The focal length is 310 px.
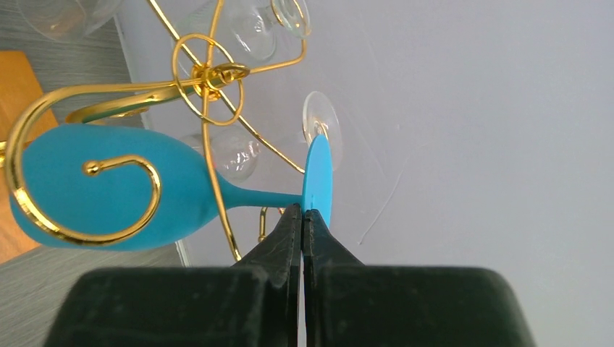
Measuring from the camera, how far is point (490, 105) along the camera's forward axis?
326 millimetres

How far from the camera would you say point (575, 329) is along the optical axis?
0.34 metres

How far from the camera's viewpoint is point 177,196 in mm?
165

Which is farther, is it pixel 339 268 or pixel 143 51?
pixel 143 51

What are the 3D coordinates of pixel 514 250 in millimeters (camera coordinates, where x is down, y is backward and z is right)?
(86, -351, 233)

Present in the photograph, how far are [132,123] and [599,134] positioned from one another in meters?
0.58

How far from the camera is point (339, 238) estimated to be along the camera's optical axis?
447 millimetres

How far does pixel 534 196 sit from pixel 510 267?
0.289 feet

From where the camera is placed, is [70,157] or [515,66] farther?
[515,66]

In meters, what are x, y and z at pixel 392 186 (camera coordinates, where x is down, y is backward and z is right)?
(0.015, -0.394, 0.106)

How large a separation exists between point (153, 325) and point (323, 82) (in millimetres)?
393

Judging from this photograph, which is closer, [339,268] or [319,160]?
[339,268]

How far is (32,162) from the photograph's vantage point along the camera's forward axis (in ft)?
0.50

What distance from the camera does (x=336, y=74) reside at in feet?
1.28

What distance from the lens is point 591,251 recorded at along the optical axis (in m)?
0.32

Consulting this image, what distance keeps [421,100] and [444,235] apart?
0.17 meters

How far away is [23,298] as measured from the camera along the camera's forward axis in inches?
13.68
